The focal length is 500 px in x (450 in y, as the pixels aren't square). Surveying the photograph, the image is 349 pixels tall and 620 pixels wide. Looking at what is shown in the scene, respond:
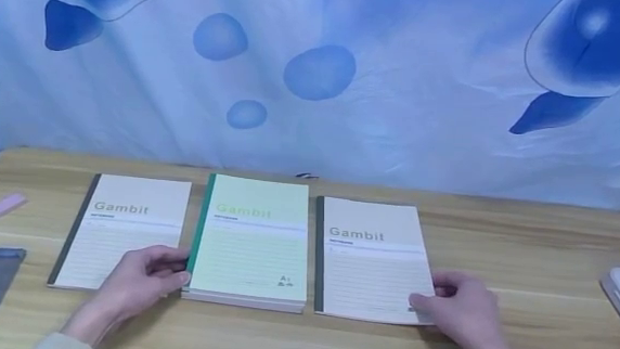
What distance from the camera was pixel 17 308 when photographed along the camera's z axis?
55.1 cm

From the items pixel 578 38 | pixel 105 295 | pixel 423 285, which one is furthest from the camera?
pixel 423 285

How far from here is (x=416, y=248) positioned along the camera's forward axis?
731mm

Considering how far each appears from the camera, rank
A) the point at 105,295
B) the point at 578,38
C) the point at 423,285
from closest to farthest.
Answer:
the point at 105,295 < the point at 578,38 < the point at 423,285

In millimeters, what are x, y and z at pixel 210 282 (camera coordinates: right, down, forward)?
(-119, 141, 596)

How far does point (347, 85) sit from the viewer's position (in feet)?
2.129

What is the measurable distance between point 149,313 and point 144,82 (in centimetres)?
33.0

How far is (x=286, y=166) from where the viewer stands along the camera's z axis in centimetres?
78.6

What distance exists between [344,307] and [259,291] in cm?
10.5

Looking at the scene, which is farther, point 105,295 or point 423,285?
point 423,285

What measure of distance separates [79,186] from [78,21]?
0.263 metres

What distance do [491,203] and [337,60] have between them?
38.4 cm

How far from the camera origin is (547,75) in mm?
613

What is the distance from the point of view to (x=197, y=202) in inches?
27.57

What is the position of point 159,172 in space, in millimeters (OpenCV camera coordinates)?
(-232, -3, 751)

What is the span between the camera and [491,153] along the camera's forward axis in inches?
28.64

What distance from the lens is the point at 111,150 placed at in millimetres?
758

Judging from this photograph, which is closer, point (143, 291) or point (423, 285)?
point (143, 291)

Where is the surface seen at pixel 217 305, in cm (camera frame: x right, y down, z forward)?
(-10.9, 17.0, 59.2)

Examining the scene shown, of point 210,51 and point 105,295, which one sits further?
point 210,51

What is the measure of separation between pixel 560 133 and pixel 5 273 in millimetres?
728

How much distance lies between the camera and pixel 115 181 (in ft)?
2.335

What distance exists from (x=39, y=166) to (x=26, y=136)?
72 millimetres
